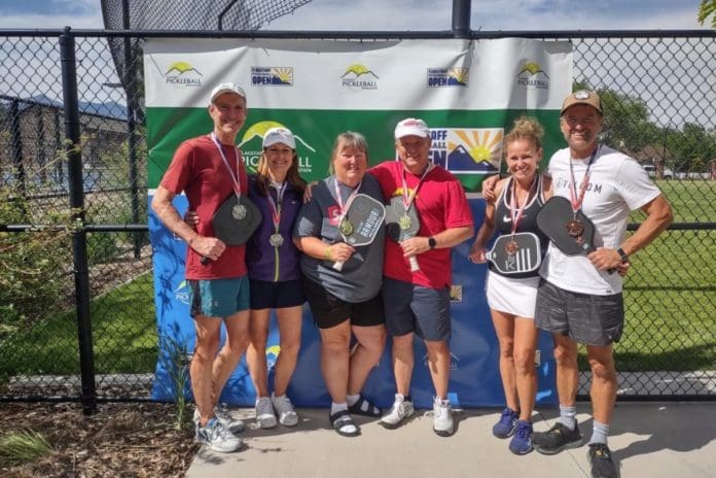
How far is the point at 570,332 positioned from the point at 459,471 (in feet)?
3.24

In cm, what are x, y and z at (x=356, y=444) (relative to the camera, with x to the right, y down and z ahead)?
(-1, 125, 331)

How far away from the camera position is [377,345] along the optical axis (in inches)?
138

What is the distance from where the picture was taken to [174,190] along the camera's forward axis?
2.90 metres

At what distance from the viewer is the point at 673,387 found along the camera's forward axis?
4.07m

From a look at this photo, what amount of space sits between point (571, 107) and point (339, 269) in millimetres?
1553

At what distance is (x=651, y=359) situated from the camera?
193 inches

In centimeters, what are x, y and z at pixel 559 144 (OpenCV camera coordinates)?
(134, -63, 361)

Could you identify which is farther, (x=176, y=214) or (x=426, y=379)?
(x=426, y=379)

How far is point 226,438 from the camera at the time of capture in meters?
3.21

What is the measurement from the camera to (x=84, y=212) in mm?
3523

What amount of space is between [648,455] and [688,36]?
99.9 inches

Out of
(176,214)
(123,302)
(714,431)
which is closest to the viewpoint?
(176,214)

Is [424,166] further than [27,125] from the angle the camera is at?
No

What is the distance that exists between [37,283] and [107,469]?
1311mm

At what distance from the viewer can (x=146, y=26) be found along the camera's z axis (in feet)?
21.8

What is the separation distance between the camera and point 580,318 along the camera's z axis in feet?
9.50

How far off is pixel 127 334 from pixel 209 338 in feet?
9.01

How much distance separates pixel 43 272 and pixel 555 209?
318 cm

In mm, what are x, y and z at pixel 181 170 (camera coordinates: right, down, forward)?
(-945, -366, 2908)

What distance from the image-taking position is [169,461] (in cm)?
313

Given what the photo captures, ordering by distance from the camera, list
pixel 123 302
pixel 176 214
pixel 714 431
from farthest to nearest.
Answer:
pixel 123 302
pixel 714 431
pixel 176 214

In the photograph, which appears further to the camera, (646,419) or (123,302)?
(123,302)
